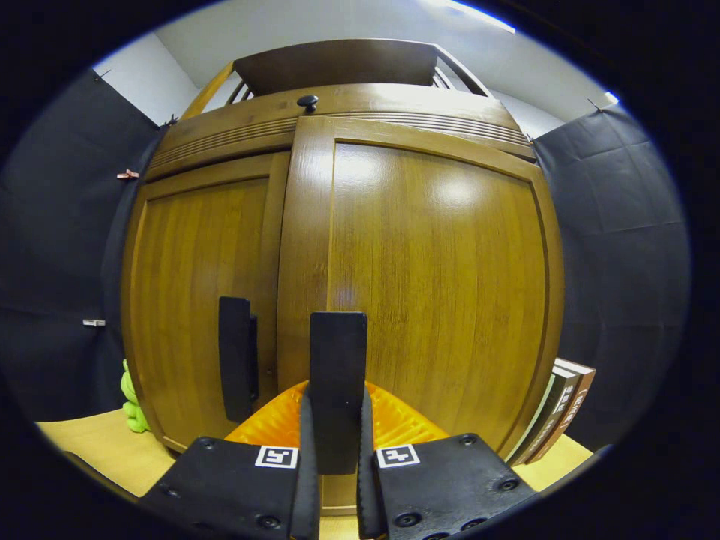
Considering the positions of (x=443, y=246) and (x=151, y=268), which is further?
(x=151, y=268)

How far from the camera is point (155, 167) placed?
23.7 centimetres

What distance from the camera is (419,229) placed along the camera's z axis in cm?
17.5

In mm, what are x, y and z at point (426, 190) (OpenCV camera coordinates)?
(55, -72, 180)

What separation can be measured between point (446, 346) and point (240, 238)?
22.1 centimetres

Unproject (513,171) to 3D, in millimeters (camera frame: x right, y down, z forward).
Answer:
(163, -116, 194)

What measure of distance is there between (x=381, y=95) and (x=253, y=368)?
396 mm

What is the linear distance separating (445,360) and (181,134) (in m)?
0.49

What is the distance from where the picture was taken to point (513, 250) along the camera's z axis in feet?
0.60

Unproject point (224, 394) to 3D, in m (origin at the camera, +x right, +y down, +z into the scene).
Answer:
(-0.128, 0.139, 0.177)

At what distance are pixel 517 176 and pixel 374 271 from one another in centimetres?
19.5

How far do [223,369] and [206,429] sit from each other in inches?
5.63

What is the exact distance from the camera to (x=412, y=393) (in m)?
0.16

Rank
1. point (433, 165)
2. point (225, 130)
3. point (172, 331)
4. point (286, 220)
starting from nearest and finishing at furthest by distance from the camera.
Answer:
point (286, 220), point (433, 165), point (172, 331), point (225, 130)

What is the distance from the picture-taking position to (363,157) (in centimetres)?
17.6

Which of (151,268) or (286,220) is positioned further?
(151,268)

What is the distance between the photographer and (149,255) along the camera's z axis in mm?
222

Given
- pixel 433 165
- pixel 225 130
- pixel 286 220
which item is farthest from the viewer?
pixel 225 130

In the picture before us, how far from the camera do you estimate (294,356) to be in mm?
150

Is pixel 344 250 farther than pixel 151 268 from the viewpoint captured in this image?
No

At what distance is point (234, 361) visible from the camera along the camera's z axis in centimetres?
18.2

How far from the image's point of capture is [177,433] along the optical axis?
0.624 feet

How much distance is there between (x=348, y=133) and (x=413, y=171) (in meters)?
0.07
